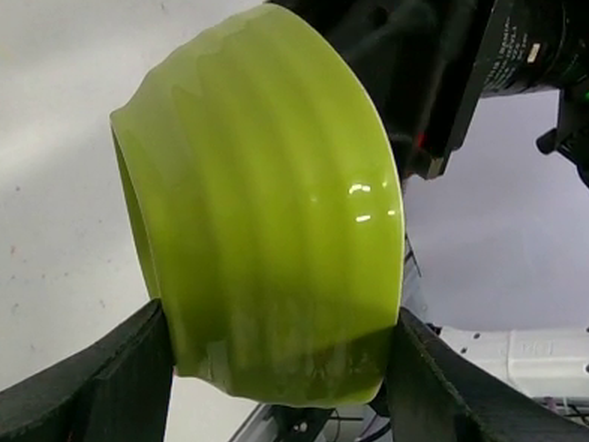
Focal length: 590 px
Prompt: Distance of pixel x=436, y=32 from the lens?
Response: Around 0.188 metres.

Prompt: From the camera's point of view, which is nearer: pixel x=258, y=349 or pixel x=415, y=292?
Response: Pixel x=258, y=349.

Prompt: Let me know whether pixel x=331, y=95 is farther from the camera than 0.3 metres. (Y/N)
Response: N.

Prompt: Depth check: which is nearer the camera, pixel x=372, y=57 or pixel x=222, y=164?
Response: Pixel x=222, y=164.

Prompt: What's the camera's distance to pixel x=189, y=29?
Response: Around 0.561 metres.

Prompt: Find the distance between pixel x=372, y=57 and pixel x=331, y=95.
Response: Around 0.069 metres.

